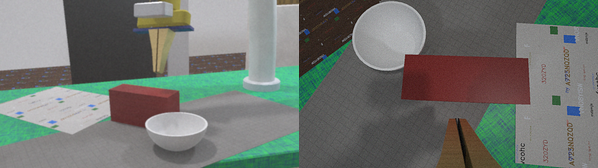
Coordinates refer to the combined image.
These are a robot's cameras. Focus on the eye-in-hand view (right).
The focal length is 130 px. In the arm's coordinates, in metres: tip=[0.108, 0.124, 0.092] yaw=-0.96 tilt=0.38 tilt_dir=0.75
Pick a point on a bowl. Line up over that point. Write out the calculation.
Bowl: pixel (388, 35)
Where the gripper would land: (454, 116)
Offset right in the image ≈ -0.105 m
Offset up in the image ≈ 0.124 m
Image right, in the arm's axes = (cos(yaw), sin(yaw)) = (cos(-0.96), sin(-0.96)) = (0.574, -0.819)
Image up, in the arm's axes = (-sin(yaw), cos(yaw)) = (0.819, 0.574)
Move = offset right × image right + offset up × image up = -0.105 × (0.574, -0.819) + 0.124 × (0.819, 0.574) = (0.041, 0.157) m
New position = tip + move = (0.108, 0.124) + (0.041, 0.157) = (0.149, 0.281) m
Distance to move = √(0.041² + 0.157²) = 0.162 m
Lined up before the move (within 0.02 m)? 0.162 ≥ 0.02, so no
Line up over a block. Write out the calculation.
Block: pixel (466, 79)
Where the gripper would land: (454, 116)
Offset right in the image ≈ 0.011 m
Offset up in the image ≈ 0.044 m
Image right, in the arm's axes = (cos(yaw), sin(yaw)) = (cos(-0.96), sin(-0.96)) = (0.574, -0.819)
Image up, in the arm's axes = (-sin(yaw), cos(yaw)) = (0.819, 0.574)
Move = offset right × image right + offset up × image up = 0.011 × (0.574, -0.819) + 0.044 × (0.819, 0.574) = (0.042, 0.016) m
New position = tip + move = (0.108, 0.124) + (0.042, 0.016) = (0.150, 0.140) m
Distance to move = √(0.042² + 0.016²) = 0.045 m
Lined up before the move (within 0.02 m)? 0.045 ≥ 0.02, so no
